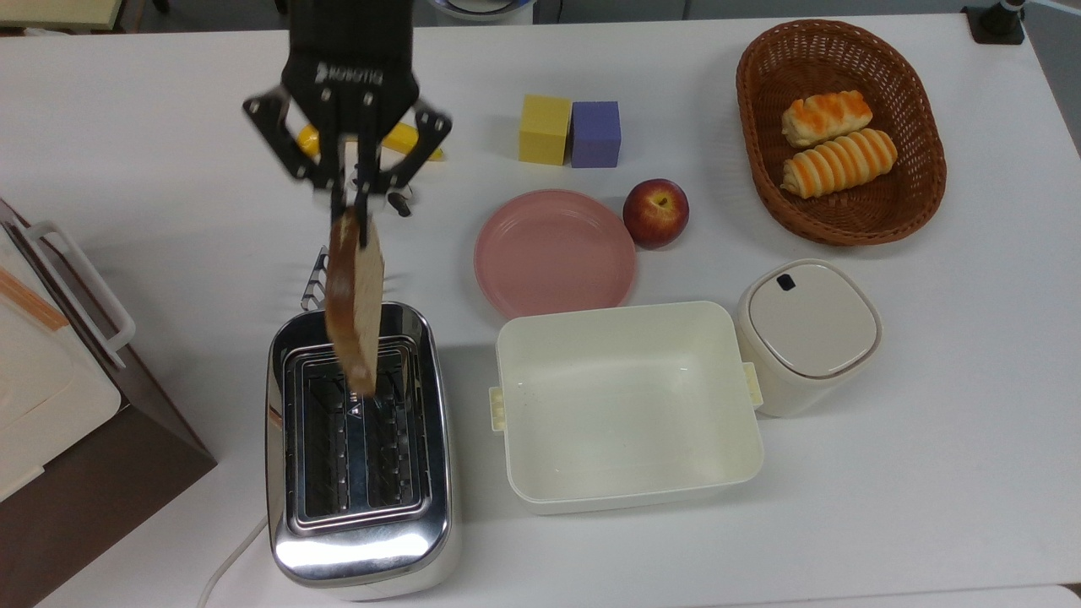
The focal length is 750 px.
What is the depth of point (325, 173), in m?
0.481
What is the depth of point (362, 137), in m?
0.470
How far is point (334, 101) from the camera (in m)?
0.460
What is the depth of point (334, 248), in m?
0.499
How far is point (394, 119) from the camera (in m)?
0.475
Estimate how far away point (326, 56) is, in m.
0.457
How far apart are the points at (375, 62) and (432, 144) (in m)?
0.060
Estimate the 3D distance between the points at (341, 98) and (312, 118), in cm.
2.3
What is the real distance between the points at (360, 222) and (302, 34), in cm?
11.9
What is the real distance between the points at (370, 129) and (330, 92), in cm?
3.2
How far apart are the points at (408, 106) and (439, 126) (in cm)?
2.3
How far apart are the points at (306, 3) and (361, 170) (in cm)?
10.2
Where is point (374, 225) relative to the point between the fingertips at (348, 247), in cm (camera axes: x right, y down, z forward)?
1.9, -1.4, -0.7
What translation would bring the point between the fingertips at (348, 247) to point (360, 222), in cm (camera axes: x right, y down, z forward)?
1.2, -1.5, -1.6
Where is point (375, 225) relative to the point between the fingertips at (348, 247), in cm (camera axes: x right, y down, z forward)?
2.0, -1.4, -0.7
